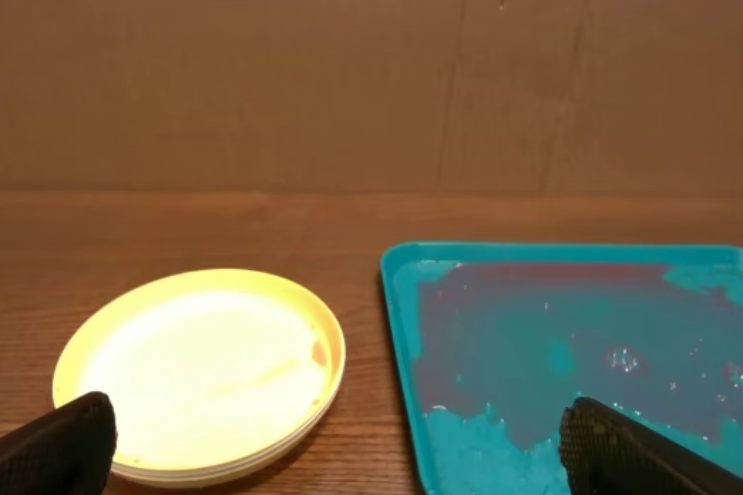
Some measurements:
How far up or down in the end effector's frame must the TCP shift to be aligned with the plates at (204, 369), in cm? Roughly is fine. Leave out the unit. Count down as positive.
+14
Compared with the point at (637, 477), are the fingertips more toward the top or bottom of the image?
top
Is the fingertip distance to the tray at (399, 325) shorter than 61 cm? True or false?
true
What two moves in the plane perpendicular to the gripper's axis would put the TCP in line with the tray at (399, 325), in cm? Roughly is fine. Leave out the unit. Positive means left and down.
[-5, +14]
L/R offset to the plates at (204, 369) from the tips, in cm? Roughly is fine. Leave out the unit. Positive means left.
+10
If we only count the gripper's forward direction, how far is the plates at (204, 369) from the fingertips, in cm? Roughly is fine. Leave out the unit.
18
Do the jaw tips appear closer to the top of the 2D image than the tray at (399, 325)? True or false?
false
